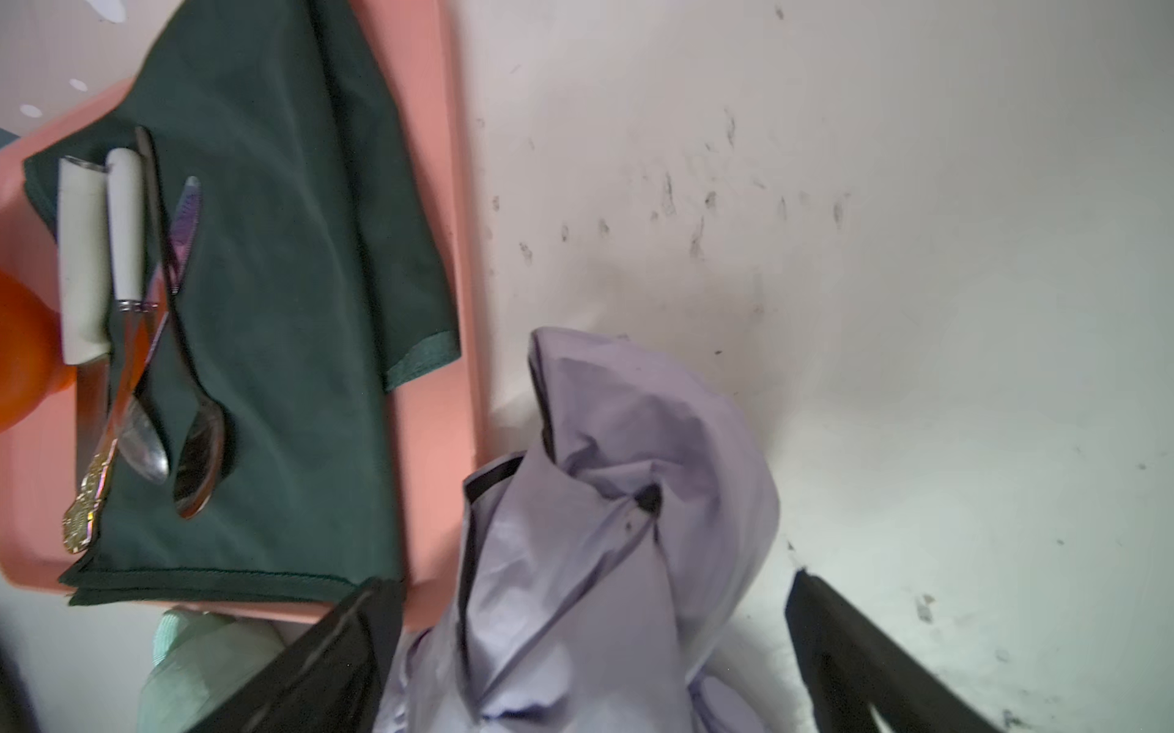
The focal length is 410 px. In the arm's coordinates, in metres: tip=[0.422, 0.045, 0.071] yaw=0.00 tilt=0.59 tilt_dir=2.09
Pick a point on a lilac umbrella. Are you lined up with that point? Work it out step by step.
Lilac umbrella: pixel (603, 474)
Where the gripper would land: (590, 597)
Gap right in the picture ≈ 0.003 m
Gap up in the picture ≈ 0.026 m
Picture right, in the arm's axes = (cos(yaw), sin(yaw)) = (cos(0.00), sin(0.00)) = (1.000, 0.000)
Picture up, in the arm's axes = (-sin(yaw), cos(yaw)) = (0.000, 1.000)
Move = gap right × picture right + gap up × picture up = 0.003 × (1.000, 0.000) + 0.026 × (0.000, 1.000) = (0.003, 0.026) m
Goal = tip + move = (0.422, 0.045) + (0.003, 0.026) = (0.425, 0.071) m
Distance to move = √(0.003² + 0.026²) = 0.026 m
Lined up (within 0.02 m)? 0.026 ≥ 0.02, so no
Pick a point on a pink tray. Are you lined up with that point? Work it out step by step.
Pink tray: pixel (408, 38)
Where the gripper would land: (590, 597)
Gap right in the picture ≈ -0.099 m
Gap up in the picture ≈ 0.185 m
Picture right, in the arm's axes = (cos(yaw), sin(yaw)) = (cos(0.00), sin(0.00)) = (1.000, 0.000)
Picture up, in the arm's axes = (-sin(yaw), cos(yaw)) = (0.000, 1.000)
Move = gap right × picture right + gap up × picture up = -0.099 × (1.000, 0.000) + 0.185 × (0.000, 1.000) = (-0.099, 0.185) m
Goal = tip + move = (0.422, 0.045) + (-0.099, 0.185) = (0.323, 0.230) m
Distance to move = √((-0.099)² + 0.185²) = 0.210 m
Lined up (within 0.02 m)? 0.210 ≥ 0.02, so no
